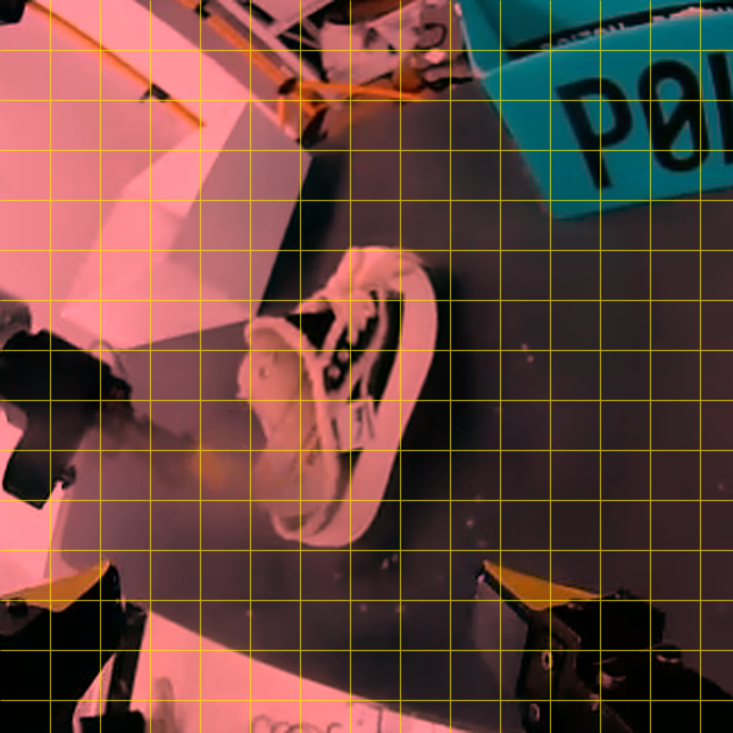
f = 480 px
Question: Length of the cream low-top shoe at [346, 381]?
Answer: ~9.4 inches

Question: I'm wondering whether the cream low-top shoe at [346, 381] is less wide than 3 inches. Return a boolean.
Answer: false

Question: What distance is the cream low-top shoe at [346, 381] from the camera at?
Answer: ~13.5 inches

